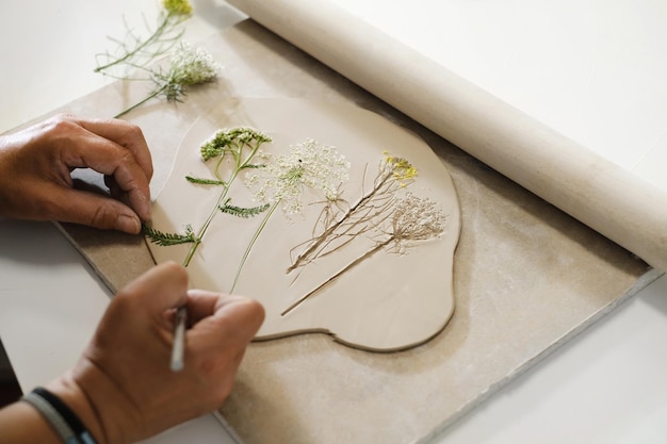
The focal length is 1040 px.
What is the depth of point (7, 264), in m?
0.819
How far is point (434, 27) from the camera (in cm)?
102.2
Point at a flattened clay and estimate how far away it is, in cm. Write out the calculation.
Location: (368, 280)
Endpoints: (176, 161), (453, 295)
Apparent size = √((453 - 176)² + (295 - 161)²) = 308 px
Actual size ≈ 24.1 cm
Depth = focal length · actual size / apparent size = 1040 · 24.1 / 308 = 81.4 cm
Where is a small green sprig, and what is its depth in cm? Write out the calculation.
Location: (226, 178)
Endpoints: (186, 265), (242, 128)
Apparent size = √((242 - 186)² + (265 - 128)²) = 148 px
Actual size ≈ 12.6 cm
Depth = focal length · actual size / apparent size = 1040 · 12.6 / 148 = 88.5 cm
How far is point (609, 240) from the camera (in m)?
0.838
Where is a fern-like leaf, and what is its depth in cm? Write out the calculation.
Location: (169, 236)
Endpoints: (144, 233), (196, 237)
Apparent size = √((196 - 144)² + (237 - 233)²) = 52 px
Actual size ≈ 4.1 cm
Depth = focal length · actual size / apparent size = 1040 · 4.1 / 52 = 82.0 cm
